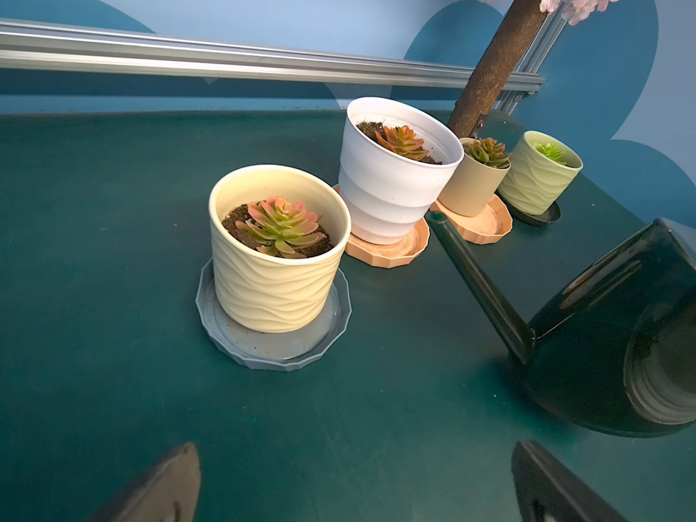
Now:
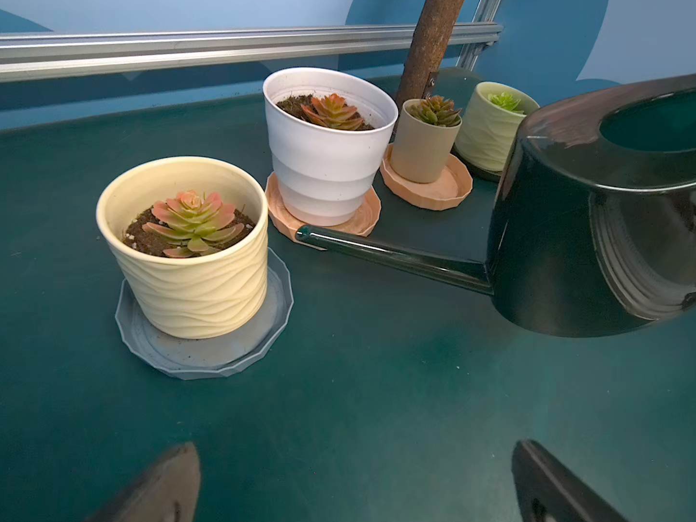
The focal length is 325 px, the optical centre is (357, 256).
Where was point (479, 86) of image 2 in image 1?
[527, 134]
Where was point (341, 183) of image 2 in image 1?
[404, 208]
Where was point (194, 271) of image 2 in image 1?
[287, 271]
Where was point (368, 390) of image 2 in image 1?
[413, 404]
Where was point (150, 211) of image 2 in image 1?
[242, 210]
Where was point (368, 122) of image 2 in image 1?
[430, 154]
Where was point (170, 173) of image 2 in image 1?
[265, 178]
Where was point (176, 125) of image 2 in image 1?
[244, 130]
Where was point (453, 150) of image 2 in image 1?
[497, 190]
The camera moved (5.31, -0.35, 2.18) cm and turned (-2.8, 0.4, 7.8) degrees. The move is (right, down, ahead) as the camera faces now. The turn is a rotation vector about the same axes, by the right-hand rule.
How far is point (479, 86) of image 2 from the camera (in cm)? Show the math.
Match in image 1: (527, 134)
Lens distortion: small, but non-square pixels can throw off triangulation
Estimated depth ≈ 49.0 cm
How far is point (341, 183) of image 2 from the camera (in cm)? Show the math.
Match in image 1: (404, 208)
Lens distortion: small
Corrected for the turn = (404, 208) rotated by (2.8, -0.4, -7.8) degrees = (394, 186)
Shift in x = 394 − 341 = 53 px
Pixels from centre = 394 − 357 = 37 px
Depth = (focal length × move right − pixels from centre × move ahead) ÷ shift = (325 × 5.31 − 37 × 2.18) ÷ 53 = (1725.75 − 80.66) ÷ 53 = 1645.09 ÷ 53 = 31.0 cm
